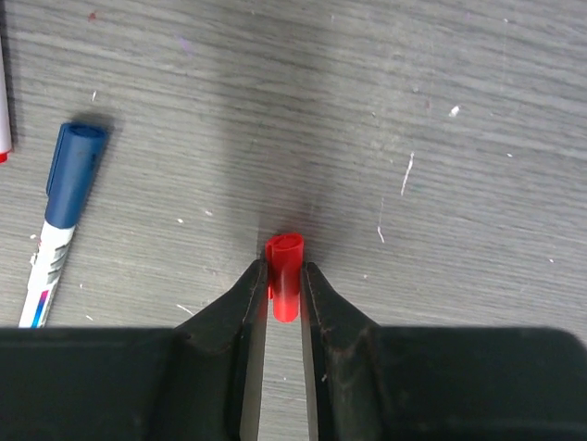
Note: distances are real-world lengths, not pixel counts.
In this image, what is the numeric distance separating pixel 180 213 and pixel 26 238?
6.7 cm

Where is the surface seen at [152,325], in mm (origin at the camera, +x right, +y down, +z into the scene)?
(-69, 51, 175)

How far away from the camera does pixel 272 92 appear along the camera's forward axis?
11.2cm

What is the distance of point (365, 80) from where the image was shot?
0.109 m

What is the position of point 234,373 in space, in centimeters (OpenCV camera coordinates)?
(-0.9, 2.5, 5.8)

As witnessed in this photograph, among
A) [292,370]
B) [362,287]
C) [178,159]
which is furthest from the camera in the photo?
[292,370]

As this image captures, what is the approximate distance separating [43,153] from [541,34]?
160 millimetres

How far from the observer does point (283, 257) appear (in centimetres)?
13.4

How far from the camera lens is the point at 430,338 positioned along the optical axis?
34 mm

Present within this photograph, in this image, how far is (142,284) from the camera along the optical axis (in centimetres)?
15.9

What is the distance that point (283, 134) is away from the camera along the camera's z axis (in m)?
0.119

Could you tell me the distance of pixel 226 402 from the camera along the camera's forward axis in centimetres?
5.8

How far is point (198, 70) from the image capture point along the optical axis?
4.27 inches

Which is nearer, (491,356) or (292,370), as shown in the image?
(491,356)

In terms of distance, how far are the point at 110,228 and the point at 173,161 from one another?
4.2cm

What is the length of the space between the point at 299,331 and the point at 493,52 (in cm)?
13.6

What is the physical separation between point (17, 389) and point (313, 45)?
4.03 inches

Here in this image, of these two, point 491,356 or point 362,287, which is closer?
point 491,356

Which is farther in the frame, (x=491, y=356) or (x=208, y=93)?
(x=208, y=93)

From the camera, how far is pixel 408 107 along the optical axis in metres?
0.114

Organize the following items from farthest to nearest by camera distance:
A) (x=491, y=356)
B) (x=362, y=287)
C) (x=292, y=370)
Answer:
(x=292, y=370)
(x=362, y=287)
(x=491, y=356)

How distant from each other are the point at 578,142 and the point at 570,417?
122 millimetres

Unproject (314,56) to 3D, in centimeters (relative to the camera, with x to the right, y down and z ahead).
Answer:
(0.6, -4.8, 10.6)
